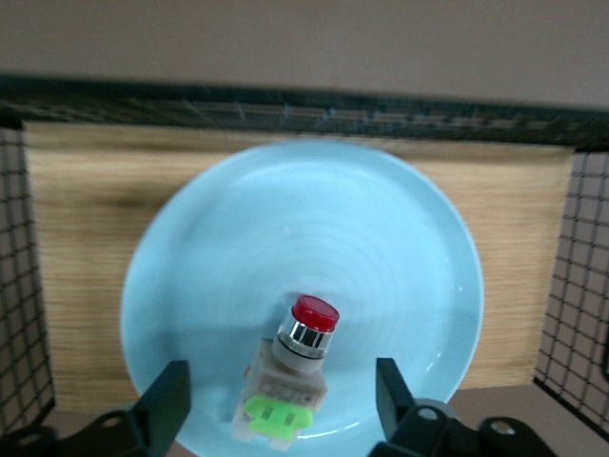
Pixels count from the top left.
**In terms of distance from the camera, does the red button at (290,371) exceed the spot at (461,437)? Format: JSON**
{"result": true}

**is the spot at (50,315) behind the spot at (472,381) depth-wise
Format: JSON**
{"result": false}

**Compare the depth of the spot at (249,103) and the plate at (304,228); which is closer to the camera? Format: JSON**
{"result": "spot at (249,103)"}

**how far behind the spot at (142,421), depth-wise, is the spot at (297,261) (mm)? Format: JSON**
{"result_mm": 88}

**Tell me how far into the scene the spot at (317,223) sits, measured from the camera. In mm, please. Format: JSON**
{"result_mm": 201}

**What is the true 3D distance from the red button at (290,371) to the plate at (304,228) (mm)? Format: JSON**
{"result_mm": 74}

